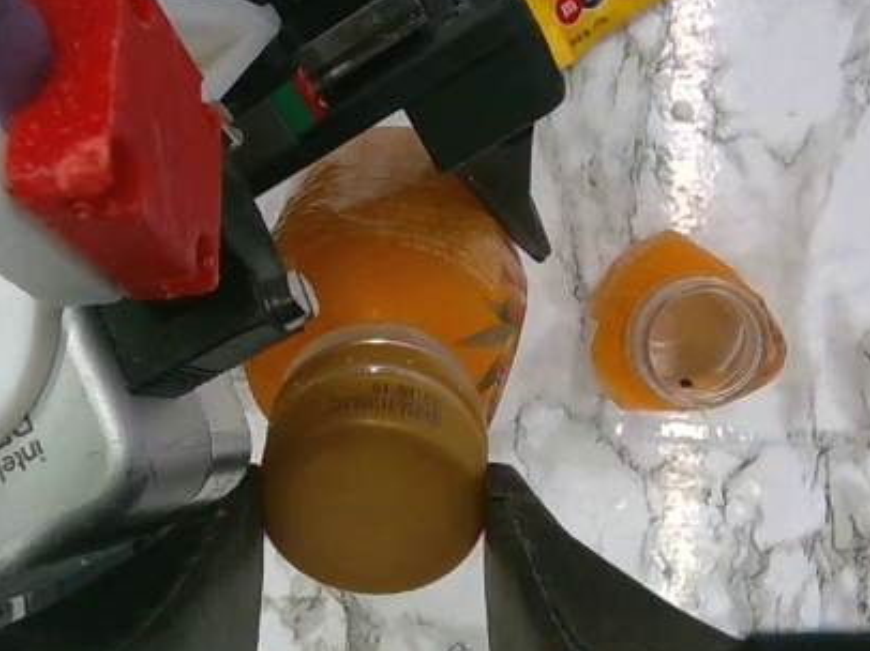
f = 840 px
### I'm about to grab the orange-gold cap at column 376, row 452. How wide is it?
3.6 centimetres

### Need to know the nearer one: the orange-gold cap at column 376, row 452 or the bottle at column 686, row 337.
the orange-gold cap

